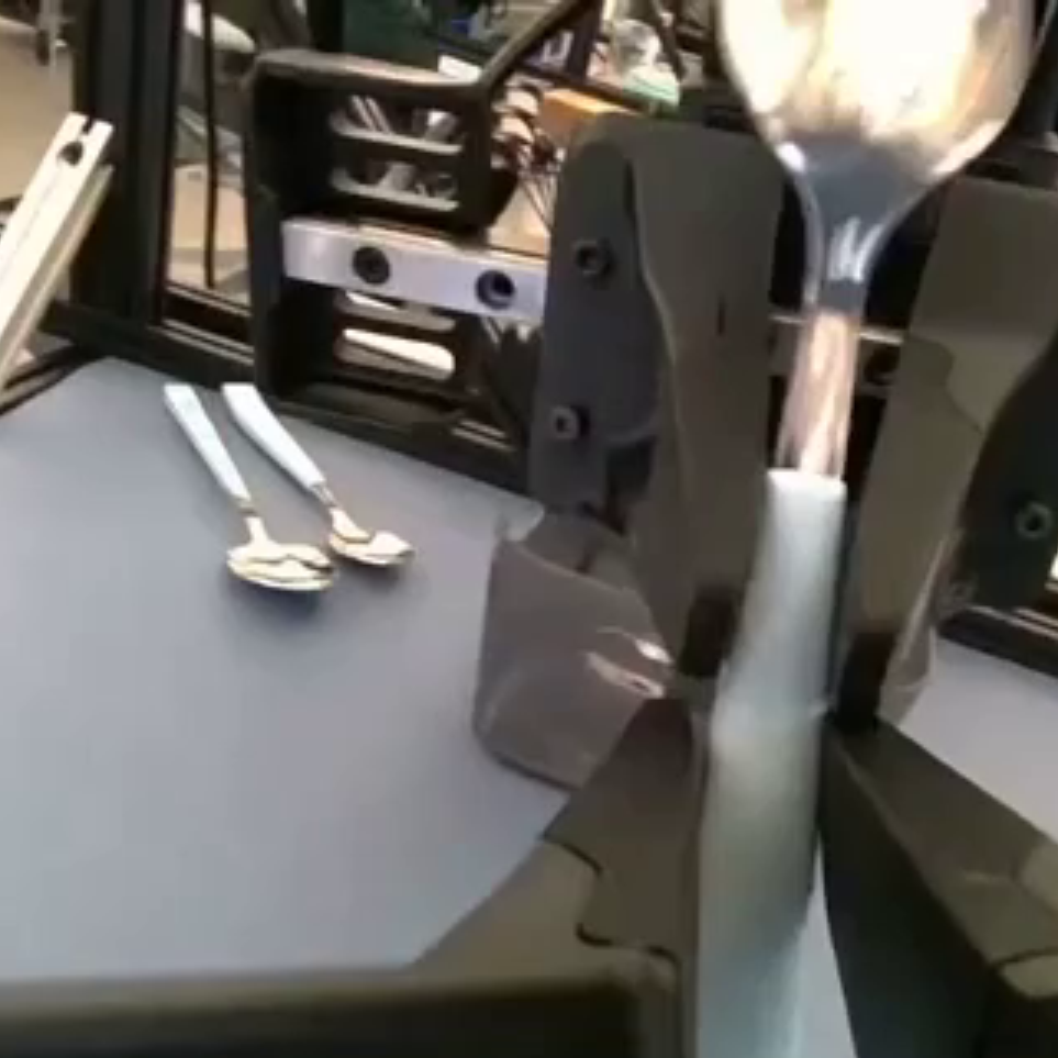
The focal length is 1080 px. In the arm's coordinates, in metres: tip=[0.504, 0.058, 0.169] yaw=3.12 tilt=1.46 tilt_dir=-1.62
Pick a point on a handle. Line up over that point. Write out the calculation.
Handle: at (182, 400)
Where the gripper would land: (751, 771)
Gap right in the image ≈ -0.187 m
Gap up in the image ≈ 0.373 m
Image right, in the arm's axes = (cos(yaw), sin(yaw)) = (cos(3.12), sin(3.12)) = (-1.000, 0.022)
Image up, in the arm's axes = (-sin(yaw), cos(yaw)) = (-0.022, -1.000)
Move = gap right * image right + gap up * image up = -0.187 * (-1.000, 0.022) + 0.373 * (-0.022, -1.000) = (0.179, -0.377) m
Target = tip + move = (0.504, 0.058) + (0.179, -0.377) = (0.683, -0.319) m
Length of the move = sqrt(0.179^2 + (-0.377)^2) = 0.417 m
Lined up to begin with (within 0.02 m)? 0.417 >= 0.02, so no
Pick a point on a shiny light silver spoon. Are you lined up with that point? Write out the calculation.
Shiny light silver spoon: at (360, 545)
Where the gripper would land: (751, 771)
Gap right in the image ≈ -0.087 m
Gap up in the image ≈ 0.294 m
Image right, in the arm's axes = (cos(yaw), sin(yaw)) = (cos(3.12), sin(3.12)) = (-1.000, 0.022)
Image up, in the arm's axes = (-sin(yaw), cos(yaw)) = (-0.022, -1.000)
Move = gap right * image right + gap up * image up = -0.087 * (-1.000, 0.022) + 0.294 * (-0.022, -1.000) = (0.081, -0.296) m
Target = tip + move = (0.504, 0.058) + (0.081, -0.296) = (0.585, -0.238) m
Length of the move = sqrt(0.081^2 + (-0.296)^2) = 0.307 m
Lined up (within 0.02 m)? 0.307 >= 0.02, so no
